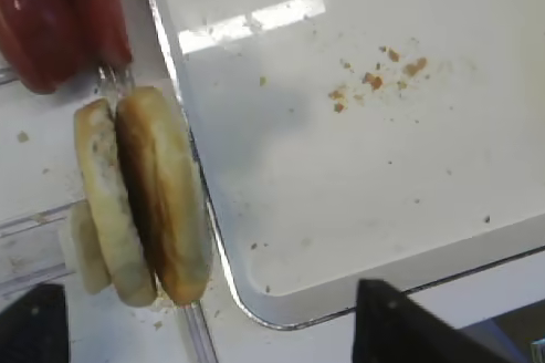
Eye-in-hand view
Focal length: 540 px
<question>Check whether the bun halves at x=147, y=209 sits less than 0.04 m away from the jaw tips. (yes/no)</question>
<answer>no</answer>
